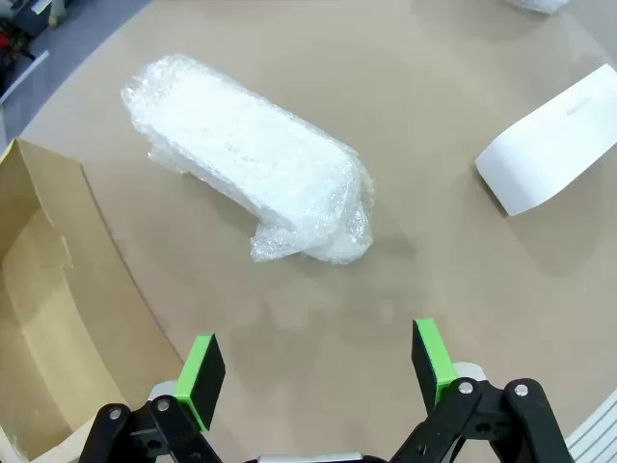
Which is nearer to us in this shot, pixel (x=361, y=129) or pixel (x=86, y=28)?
pixel (x=361, y=129)
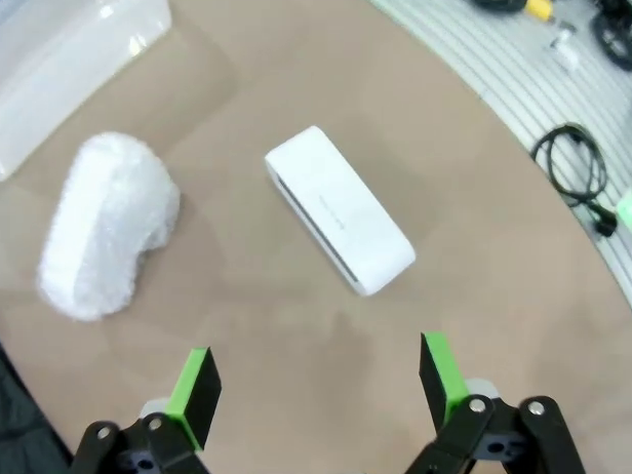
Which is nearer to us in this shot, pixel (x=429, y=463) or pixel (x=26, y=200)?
pixel (x=429, y=463)
